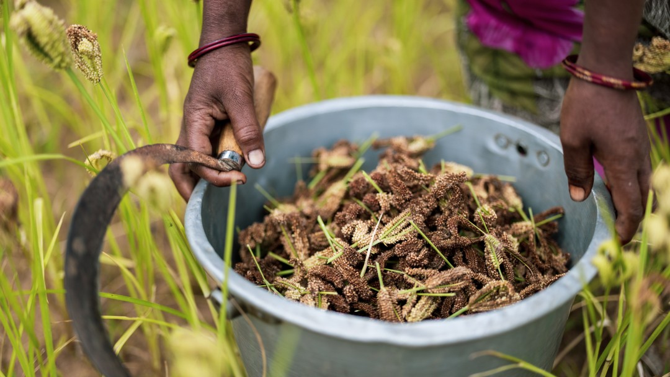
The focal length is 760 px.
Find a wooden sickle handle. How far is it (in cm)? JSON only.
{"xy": [259, 106], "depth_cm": 65.0}
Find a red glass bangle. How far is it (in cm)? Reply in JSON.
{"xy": [607, 80], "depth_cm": 50.3}
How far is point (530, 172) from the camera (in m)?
0.689
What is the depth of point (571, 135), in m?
0.527
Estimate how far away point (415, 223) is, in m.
0.599
